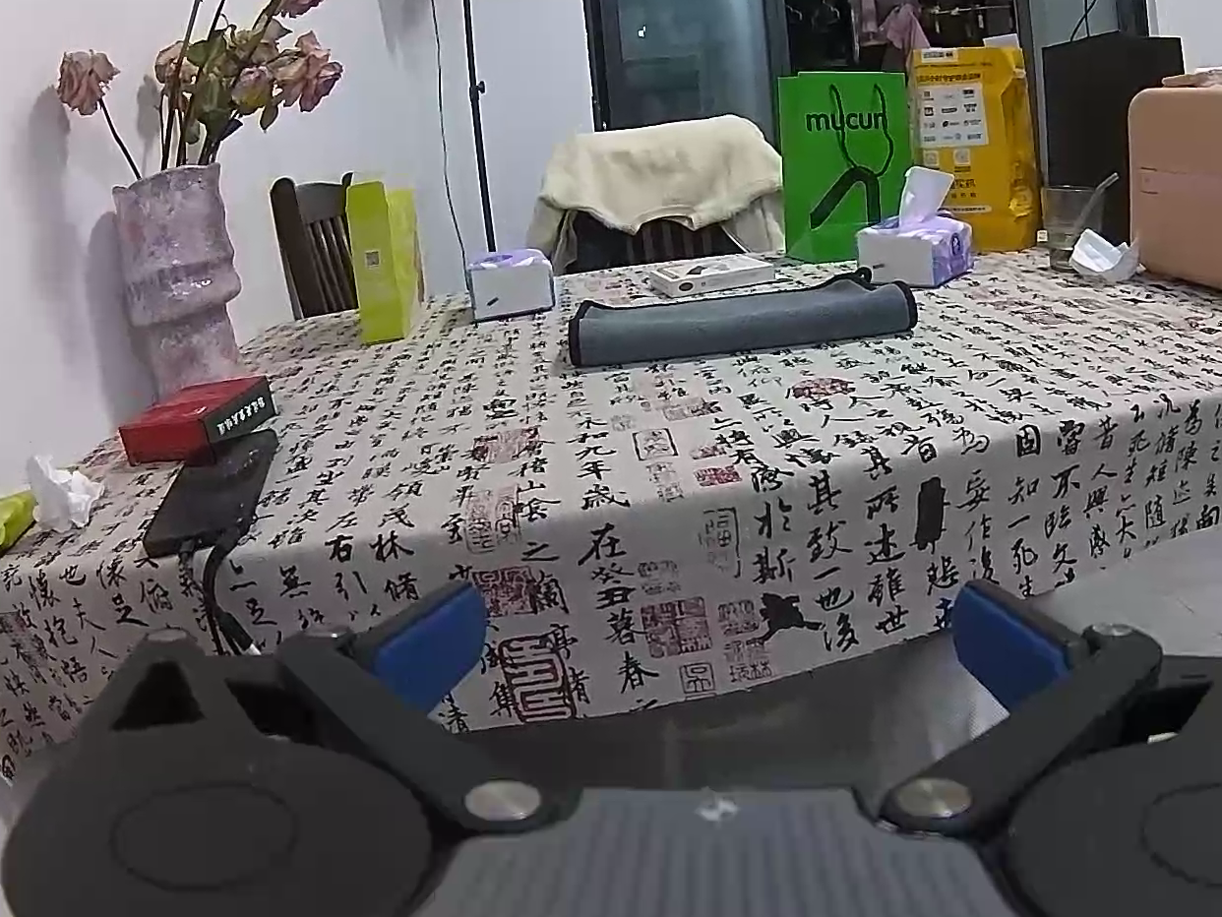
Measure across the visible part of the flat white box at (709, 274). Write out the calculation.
True size ≈ 15.7 cm
Edge pixels: (650, 283), (776, 266)
Size in pixels = √((776 - 650)² + (283 - 266)²) = 127 px
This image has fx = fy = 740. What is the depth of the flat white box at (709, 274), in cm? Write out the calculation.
Distance = focal length · true size / size in pixels = 740 · 15.7 / 127 = 91.5 cm
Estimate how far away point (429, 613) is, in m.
0.117
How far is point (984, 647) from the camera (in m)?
0.124
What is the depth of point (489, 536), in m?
0.357
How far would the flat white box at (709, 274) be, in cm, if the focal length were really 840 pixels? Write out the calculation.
Distance = focal length · true size / size in pixels = 840 · 15.7 / 127 = 103.8 cm
